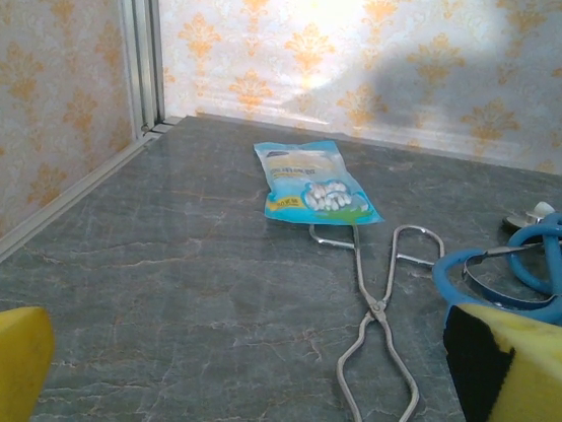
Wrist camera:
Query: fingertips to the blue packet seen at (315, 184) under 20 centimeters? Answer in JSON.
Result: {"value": false}
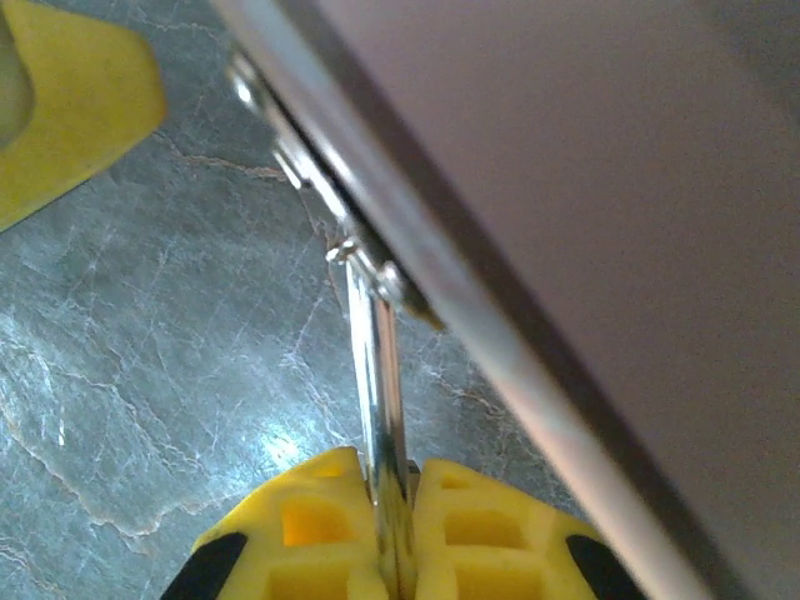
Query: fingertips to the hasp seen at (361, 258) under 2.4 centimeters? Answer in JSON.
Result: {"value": false}
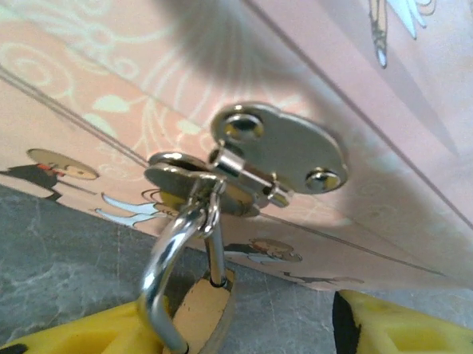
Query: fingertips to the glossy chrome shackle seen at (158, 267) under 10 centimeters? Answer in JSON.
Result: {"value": true}
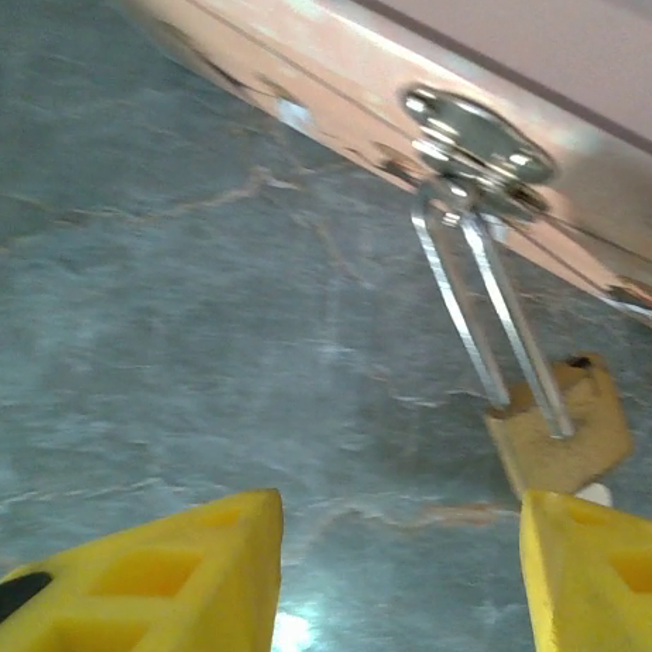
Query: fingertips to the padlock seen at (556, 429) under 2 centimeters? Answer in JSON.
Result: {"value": false}
